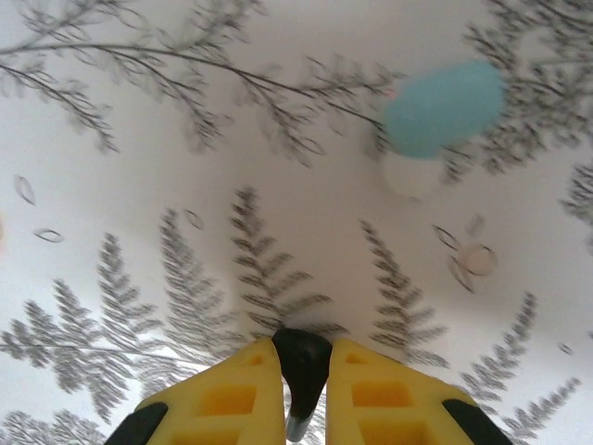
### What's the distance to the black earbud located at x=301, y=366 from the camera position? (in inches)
3.5 inches.

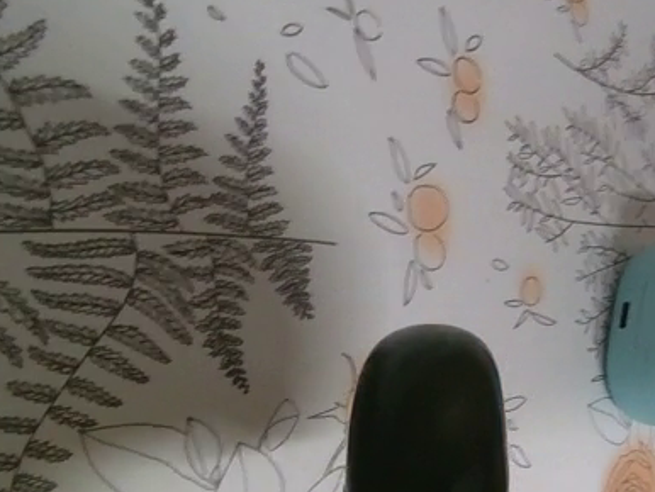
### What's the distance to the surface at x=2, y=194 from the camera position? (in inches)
4.1 inches.

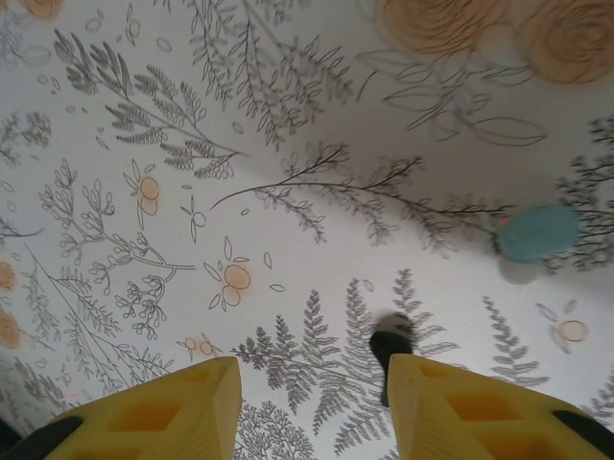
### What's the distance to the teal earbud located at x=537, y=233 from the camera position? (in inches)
4.3 inches.

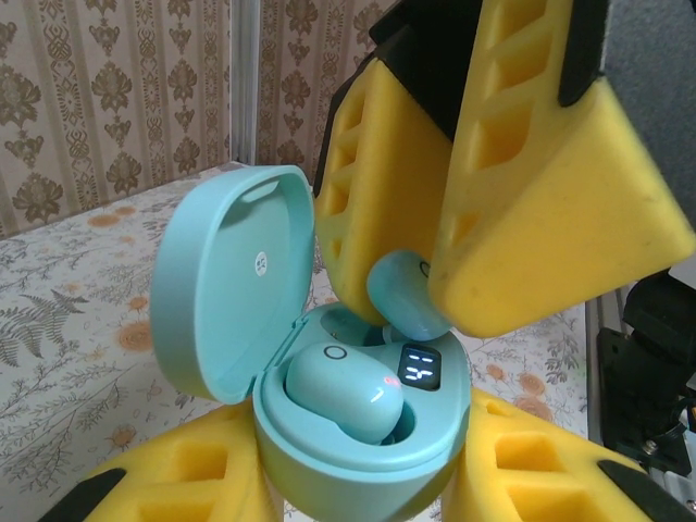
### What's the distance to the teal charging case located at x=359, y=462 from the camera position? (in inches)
2.4 inches.

